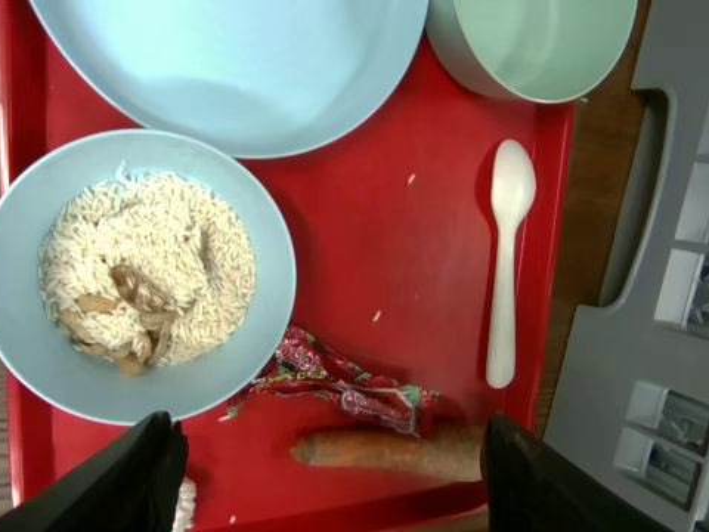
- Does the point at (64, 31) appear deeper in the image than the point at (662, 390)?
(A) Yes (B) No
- (B) No
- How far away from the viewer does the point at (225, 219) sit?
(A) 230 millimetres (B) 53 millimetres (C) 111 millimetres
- (A) 230 millimetres
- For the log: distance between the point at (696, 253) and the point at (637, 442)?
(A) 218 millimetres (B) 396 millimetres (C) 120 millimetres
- (C) 120 millimetres
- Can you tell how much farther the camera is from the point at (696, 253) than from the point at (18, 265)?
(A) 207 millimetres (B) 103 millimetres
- (B) 103 millimetres
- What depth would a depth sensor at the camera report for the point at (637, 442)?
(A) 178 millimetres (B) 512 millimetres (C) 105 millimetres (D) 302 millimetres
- (D) 302 millimetres
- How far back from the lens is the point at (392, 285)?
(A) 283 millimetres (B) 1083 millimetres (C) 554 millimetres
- (A) 283 millimetres
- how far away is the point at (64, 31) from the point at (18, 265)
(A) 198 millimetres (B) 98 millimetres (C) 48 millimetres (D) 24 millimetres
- (B) 98 millimetres
